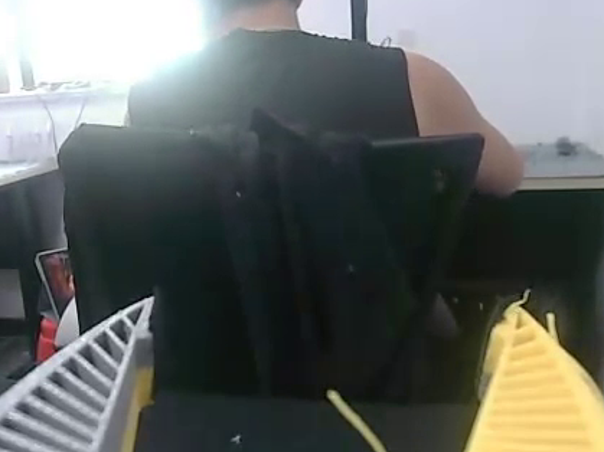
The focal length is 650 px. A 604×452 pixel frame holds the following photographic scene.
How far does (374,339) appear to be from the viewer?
2.269ft

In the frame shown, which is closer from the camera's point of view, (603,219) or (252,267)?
(252,267)

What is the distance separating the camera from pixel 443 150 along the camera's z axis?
67.8cm

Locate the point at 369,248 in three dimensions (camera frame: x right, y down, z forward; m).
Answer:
(0.067, 0.022, 0.666)

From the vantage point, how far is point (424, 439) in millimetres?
503

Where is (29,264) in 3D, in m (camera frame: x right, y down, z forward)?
(-0.828, 0.118, 1.925)

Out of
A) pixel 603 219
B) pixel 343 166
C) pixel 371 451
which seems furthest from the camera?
pixel 603 219

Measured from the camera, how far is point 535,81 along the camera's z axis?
1583mm

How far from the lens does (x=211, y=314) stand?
681mm

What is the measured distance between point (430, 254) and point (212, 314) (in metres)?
0.24

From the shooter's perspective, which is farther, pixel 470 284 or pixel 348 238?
pixel 470 284

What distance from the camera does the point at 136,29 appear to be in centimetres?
206.1

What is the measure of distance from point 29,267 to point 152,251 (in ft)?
4.63

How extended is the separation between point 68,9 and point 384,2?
1.09 metres

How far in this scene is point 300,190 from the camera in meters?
0.64

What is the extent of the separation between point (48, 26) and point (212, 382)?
5.945 ft

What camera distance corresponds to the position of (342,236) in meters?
0.66

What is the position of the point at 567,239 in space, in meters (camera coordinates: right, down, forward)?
(0.576, 0.028, 1.510)

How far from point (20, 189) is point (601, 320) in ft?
5.14

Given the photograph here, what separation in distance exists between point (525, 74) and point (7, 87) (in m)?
1.65

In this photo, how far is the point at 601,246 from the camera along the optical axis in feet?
4.90

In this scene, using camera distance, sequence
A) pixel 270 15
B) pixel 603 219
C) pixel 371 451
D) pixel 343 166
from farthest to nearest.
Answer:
pixel 603 219, pixel 270 15, pixel 343 166, pixel 371 451

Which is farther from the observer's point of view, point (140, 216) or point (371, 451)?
point (140, 216)
